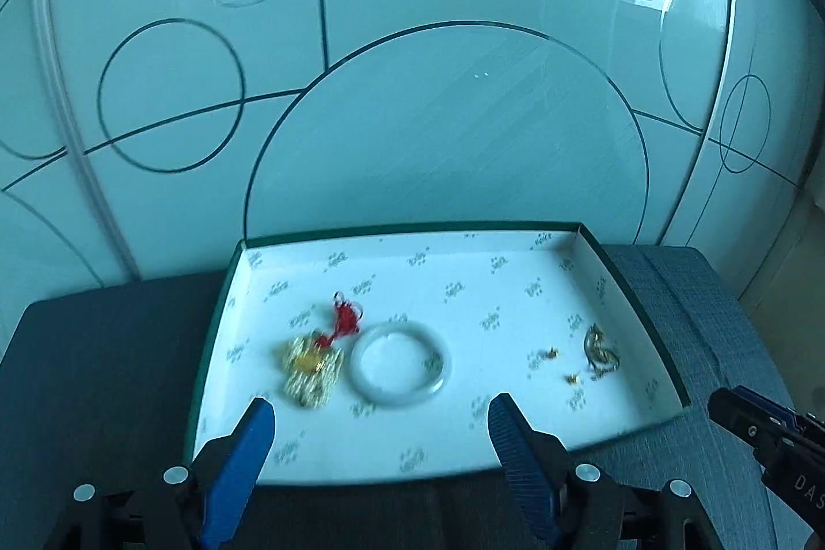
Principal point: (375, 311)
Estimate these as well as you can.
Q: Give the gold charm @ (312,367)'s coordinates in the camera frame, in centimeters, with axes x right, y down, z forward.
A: -4.7, 3.7, 23.0
